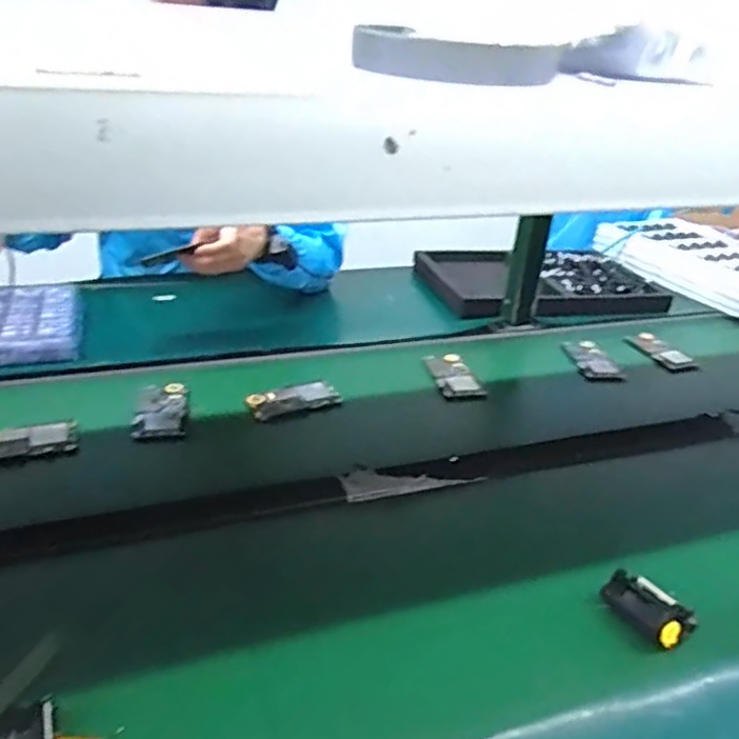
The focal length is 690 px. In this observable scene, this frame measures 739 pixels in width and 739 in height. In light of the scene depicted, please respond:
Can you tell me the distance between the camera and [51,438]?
823 millimetres

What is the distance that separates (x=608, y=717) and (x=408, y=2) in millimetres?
1684

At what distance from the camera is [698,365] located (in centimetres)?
112.7

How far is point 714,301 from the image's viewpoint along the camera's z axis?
1325mm

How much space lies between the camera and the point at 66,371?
0.989 m

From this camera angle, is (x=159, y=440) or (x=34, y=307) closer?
(x=159, y=440)

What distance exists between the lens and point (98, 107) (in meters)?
0.228

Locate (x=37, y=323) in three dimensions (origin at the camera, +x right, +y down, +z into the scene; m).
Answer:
(-0.497, -0.069, 1.025)

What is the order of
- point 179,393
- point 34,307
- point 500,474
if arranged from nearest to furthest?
point 500,474, point 179,393, point 34,307

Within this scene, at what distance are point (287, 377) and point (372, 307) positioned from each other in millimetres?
350

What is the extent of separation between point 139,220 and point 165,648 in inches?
21.64

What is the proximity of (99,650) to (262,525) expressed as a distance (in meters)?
0.192

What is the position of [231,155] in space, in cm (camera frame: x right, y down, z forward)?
(-5.2, -8.0, 25.6)

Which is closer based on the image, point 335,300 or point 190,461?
point 190,461

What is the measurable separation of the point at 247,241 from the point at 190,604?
20.62 inches

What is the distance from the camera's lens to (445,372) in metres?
1.025

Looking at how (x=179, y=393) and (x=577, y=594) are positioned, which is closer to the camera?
(x=577, y=594)

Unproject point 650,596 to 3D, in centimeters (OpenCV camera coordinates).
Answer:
(26.4, 21.4, 64.5)

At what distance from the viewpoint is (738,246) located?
4.920 feet

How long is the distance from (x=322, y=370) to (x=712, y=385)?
62.9 centimetres

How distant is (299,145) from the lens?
0.861 feet

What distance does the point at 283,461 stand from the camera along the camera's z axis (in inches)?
35.13

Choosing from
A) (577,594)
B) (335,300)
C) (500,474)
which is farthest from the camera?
(335,300)
